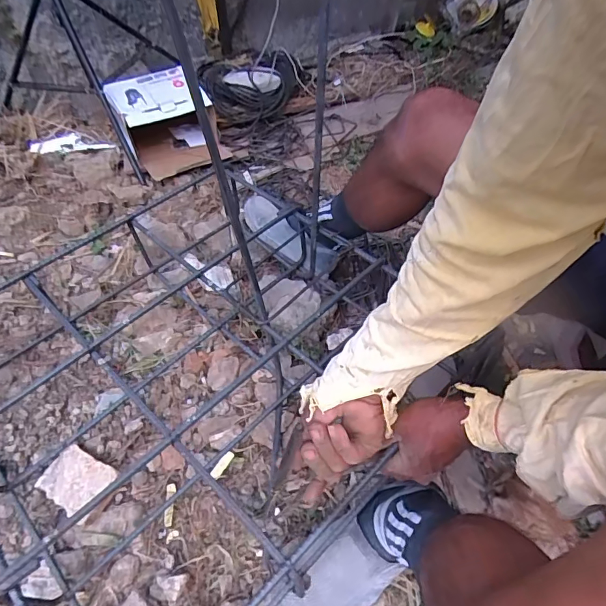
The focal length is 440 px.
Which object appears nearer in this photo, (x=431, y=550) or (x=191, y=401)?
(x=431, y=550)

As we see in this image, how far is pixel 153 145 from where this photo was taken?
1128 mm

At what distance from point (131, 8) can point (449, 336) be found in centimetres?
130.6

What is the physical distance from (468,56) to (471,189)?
5.059 ft

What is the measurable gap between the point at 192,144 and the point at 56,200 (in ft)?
1.19

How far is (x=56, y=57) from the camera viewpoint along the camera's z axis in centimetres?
121.4

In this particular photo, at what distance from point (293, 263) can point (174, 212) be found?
1.105 ft

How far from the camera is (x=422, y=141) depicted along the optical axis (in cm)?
49.7

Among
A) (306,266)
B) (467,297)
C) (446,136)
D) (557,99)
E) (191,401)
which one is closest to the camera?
(557,99)

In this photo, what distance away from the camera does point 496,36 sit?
1.60 metres

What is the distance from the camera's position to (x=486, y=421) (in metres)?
0.41

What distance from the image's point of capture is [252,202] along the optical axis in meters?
0.94

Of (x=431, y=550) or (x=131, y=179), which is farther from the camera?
(x=131, y=179)

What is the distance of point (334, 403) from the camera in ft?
1.44

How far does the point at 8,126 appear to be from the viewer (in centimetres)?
115.3

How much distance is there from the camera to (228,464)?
0.67m

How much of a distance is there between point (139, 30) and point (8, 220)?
0.67m

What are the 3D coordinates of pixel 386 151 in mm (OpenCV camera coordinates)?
(108, -197, 566)

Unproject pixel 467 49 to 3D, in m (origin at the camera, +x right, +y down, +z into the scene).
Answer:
(0.604, -0.932, 1.579)

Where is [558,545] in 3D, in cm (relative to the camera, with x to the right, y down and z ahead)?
(34.7, 32.8, 60.6)

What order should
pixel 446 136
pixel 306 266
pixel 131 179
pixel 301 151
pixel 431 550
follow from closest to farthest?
pixel 431 550
pixel 446 136
pixel 306 266
pixel 131 179
pixel 301 151

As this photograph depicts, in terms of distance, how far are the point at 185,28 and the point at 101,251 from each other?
786 millimetres

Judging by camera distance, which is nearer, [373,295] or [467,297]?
[467,297]
